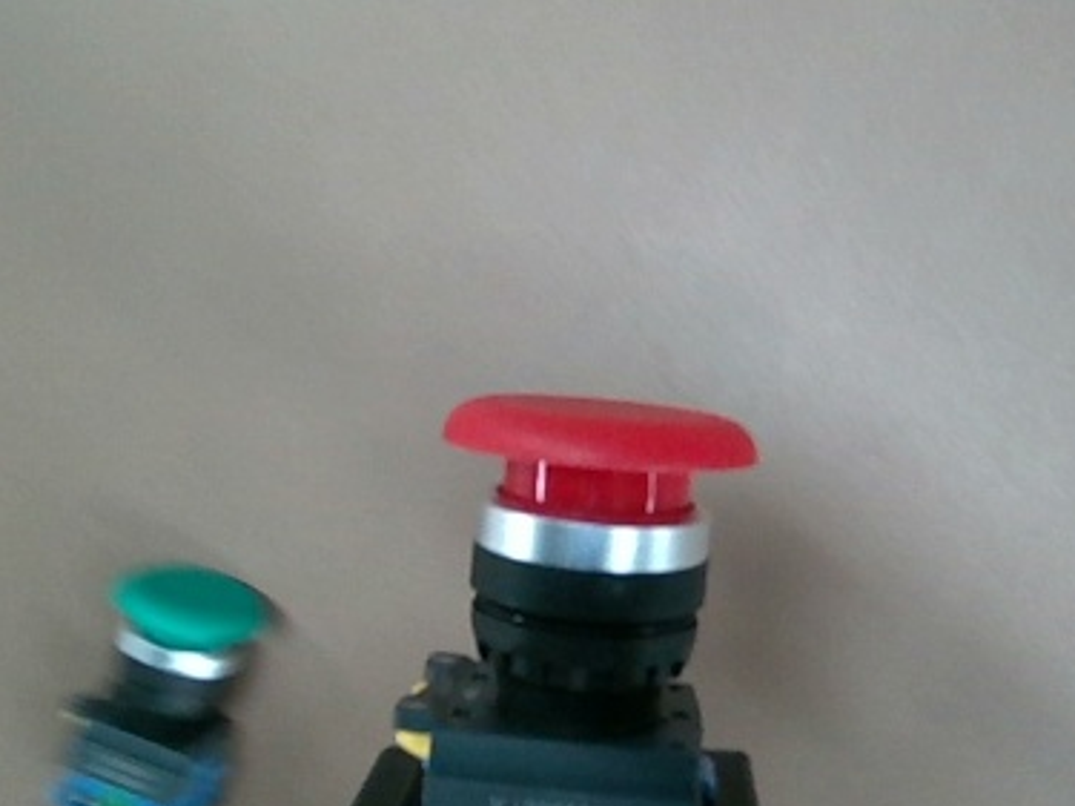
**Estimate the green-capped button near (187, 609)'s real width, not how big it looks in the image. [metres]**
0.038 metres

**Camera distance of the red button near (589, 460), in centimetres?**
12.6 centimetres

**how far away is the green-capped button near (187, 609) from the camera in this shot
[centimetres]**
28.6 centimetres

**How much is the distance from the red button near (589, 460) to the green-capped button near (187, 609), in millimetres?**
201 millimetres

